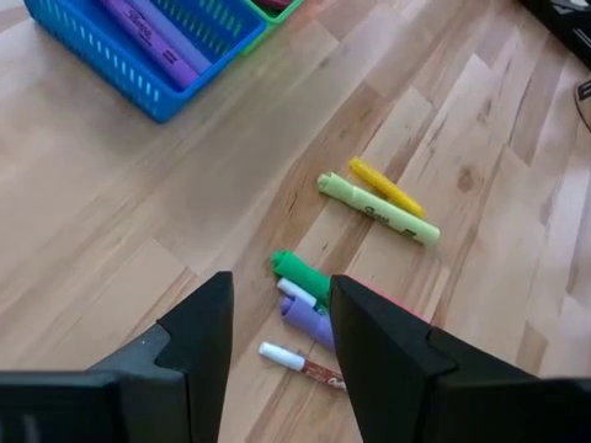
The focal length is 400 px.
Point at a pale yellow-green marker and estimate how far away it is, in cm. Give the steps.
Position in the image: (418, 229)
Endpoints: (319, 178), (437, 239)
Size in pixels = sqrt((437 - 319)^2 + (239 - 178)^2) = 133 px
Real size ≈ 12.1 cm
Distance = focal length * real size / size in pixels = 400 * 12.1 / 133 = 36.4 cm
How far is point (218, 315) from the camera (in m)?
0.079
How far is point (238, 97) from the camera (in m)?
0.346
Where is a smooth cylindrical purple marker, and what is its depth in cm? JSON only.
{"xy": [301, 315], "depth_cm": 28.4}
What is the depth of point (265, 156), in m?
0.335
